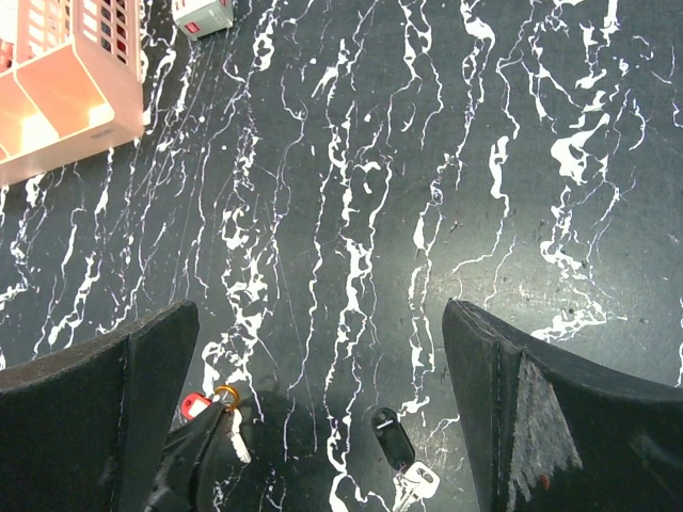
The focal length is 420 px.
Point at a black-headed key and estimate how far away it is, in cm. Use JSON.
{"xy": [392, 437], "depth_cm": 33.2}
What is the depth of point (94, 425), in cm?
8.3
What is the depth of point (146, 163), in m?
0.469
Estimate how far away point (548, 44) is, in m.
0.342
